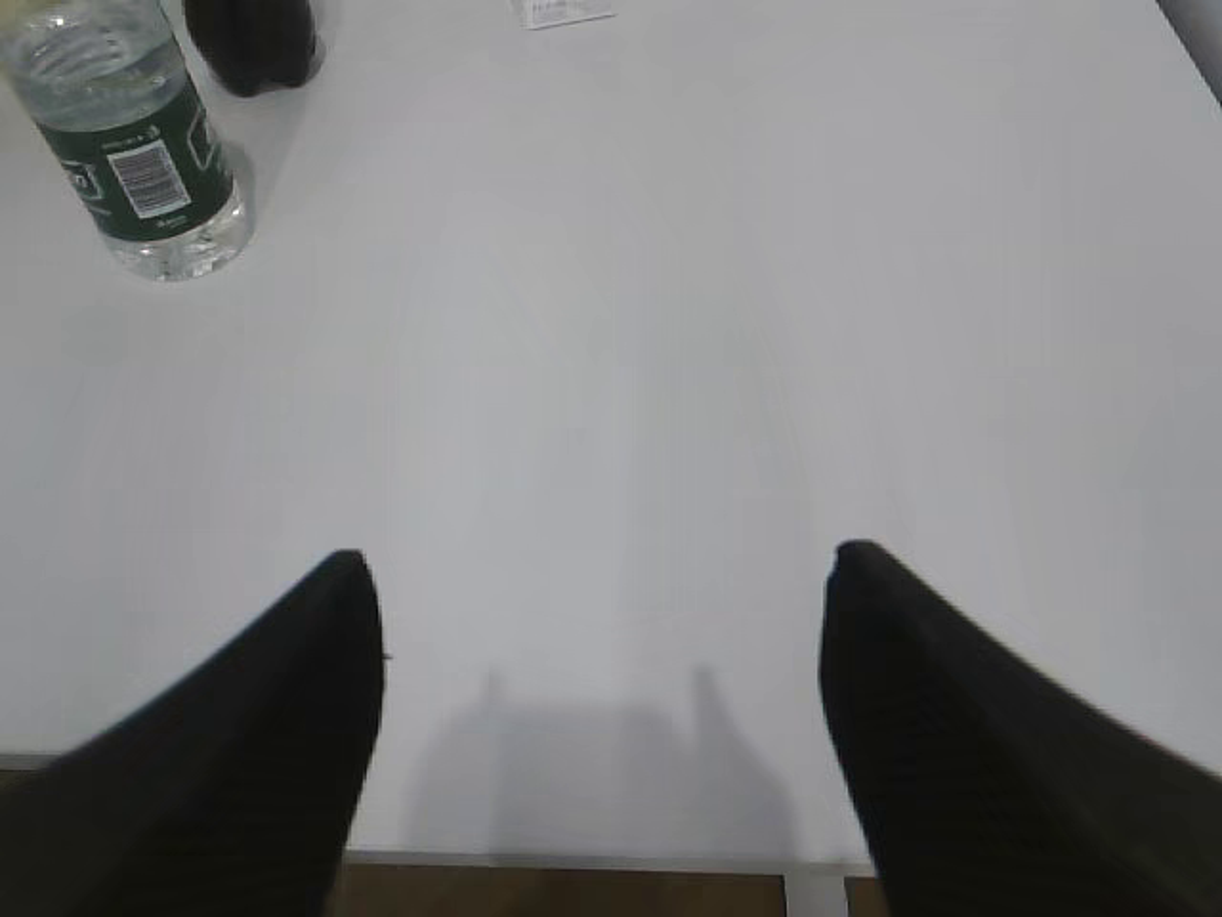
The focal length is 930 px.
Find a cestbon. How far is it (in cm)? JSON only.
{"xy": [136, 140], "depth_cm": 32.9}
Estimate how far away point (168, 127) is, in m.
0.335
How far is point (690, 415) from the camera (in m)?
0.340
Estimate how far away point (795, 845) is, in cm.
25.6
